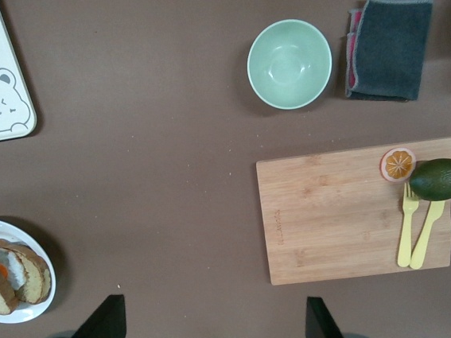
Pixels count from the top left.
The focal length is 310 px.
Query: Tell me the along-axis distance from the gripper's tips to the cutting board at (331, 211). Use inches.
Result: 14.6
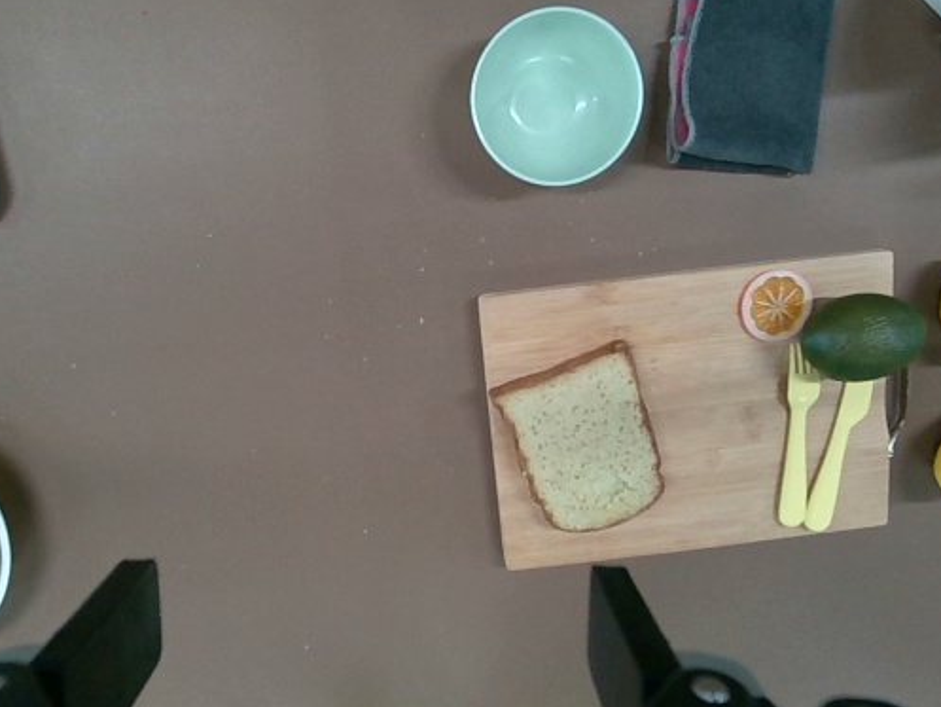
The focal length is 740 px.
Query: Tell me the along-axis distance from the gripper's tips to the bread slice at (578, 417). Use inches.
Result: 15.8
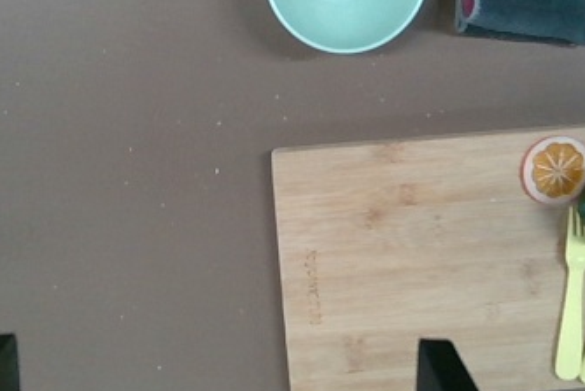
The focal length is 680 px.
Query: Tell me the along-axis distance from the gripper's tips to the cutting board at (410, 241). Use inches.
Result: 15.5
